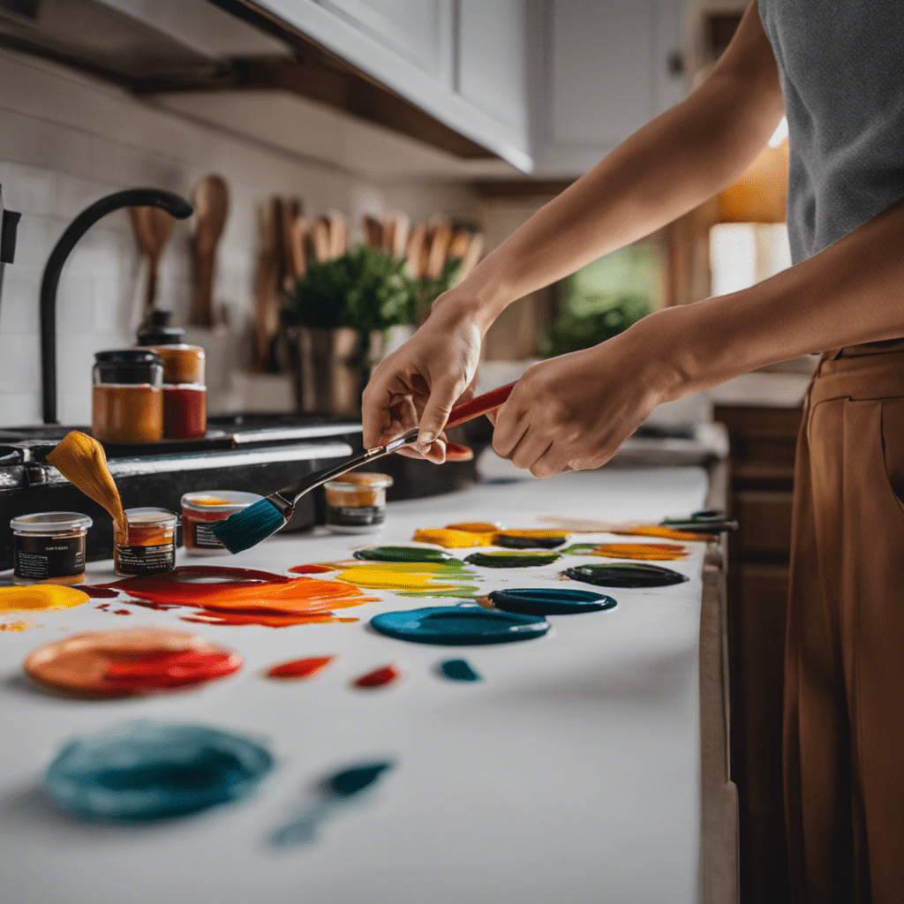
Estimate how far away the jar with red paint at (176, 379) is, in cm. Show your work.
Edges: (160, 309), (195, 437)
Actual size across the line of sight: about 15.4 cm
Size in the image = sqrt((195 - 160)^2 + (437 - 309)^2) = 133 px
Focal length: about 870 px
Depth = focal length * actual size / size in the image = 870 * 15.4 / 133 = 100.7 cm
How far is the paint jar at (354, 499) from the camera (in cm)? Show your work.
Edges: (323, 485), (391, 485)
Actual size across the line of sight: about 8.1 cm
Size in the image = 391 - 323 = 68 px
Depth = focal length * actual size / size in the image = 870 * 8.1 / 68 = 103.6 cm
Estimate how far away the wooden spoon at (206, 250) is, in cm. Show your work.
Edges: (211, 174), (207, 327)
Actual size across the line of sight: about 27.8 cm
Size in the image = sqrt((211 - 207)^2 + (327 - 174)^2) = 153 px
Depth = focal length * actual size / size in the image = 870 * 27.8 / 153 = 158.1 cm
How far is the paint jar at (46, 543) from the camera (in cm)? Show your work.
Edges: (10, 524), (91, 524)
Actual size across the line of sight: about 6.8 cm
Size in the image = 91 - 10 = 81 px
Depth = focal length * actual size / size in the image = 870 * 6.8 / 81 = 73.0 cm
